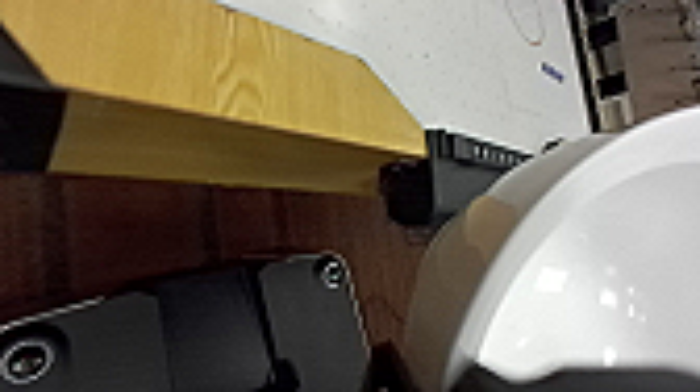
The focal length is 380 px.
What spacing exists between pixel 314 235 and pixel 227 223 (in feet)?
0.950

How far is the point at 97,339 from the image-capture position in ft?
1.836

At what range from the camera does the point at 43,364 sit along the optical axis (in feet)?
1.670

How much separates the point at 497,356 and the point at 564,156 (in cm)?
8.2

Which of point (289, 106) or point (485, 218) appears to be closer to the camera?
point (485, 218)

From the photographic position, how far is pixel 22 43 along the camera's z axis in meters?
0.145

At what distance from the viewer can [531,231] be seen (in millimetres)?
94

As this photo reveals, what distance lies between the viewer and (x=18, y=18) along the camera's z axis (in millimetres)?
146

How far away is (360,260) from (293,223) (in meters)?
0.294

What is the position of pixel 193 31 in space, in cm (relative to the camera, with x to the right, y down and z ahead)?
(-7.9, -8.3, 19.0)

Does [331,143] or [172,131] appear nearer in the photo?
[172,131]

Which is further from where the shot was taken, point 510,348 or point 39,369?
point 39,369

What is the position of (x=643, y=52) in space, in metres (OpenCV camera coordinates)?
(1.344, -0.660, 1.727)

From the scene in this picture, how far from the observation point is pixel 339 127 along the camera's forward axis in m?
0.244

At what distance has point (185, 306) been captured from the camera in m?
0.686

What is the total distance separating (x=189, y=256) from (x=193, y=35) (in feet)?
2.741

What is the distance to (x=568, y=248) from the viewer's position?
5.73 inches
